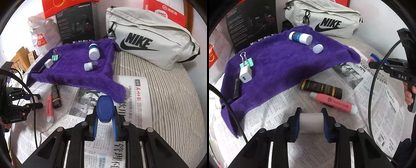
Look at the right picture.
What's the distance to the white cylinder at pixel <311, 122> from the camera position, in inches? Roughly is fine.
About 4 in
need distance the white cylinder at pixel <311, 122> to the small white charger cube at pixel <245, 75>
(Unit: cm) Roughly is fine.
About 17 cm
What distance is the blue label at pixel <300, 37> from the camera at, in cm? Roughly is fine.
About 20 cm
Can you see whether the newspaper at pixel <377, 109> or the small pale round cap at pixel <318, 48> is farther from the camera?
The small pale round cap
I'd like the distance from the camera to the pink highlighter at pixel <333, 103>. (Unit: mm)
About 126 mm
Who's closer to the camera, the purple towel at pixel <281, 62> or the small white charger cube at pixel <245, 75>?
The small white charger cube
